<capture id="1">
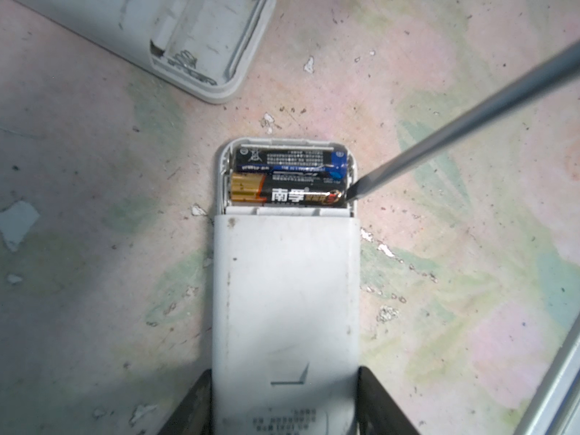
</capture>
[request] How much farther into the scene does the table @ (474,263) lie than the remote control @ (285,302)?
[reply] 4.0 cm behind.
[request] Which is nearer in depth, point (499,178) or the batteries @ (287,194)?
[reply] The batteries @ (287,194) are nearer the lens.
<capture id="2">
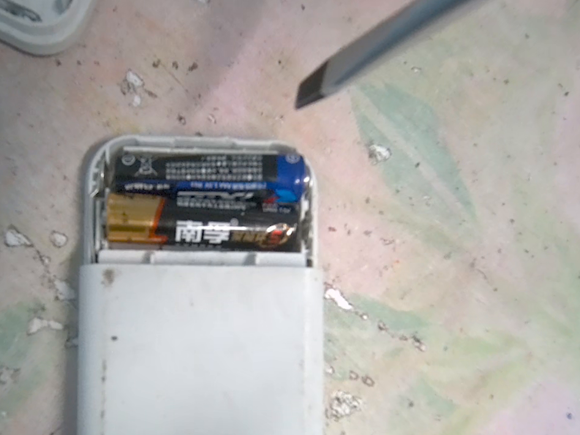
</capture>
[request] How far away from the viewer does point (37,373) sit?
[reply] Roughly 8.2 cm from the viewpoint.
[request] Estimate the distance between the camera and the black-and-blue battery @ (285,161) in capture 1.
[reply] Somewhere near 9.3 cm.
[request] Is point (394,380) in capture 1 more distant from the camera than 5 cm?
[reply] Yes.
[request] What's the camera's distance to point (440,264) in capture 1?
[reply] I'd say 11.7 cm.
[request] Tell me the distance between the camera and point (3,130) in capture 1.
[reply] Looks like 8.8 cm.
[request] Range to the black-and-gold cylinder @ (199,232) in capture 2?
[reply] I'd say 9.0 cm.
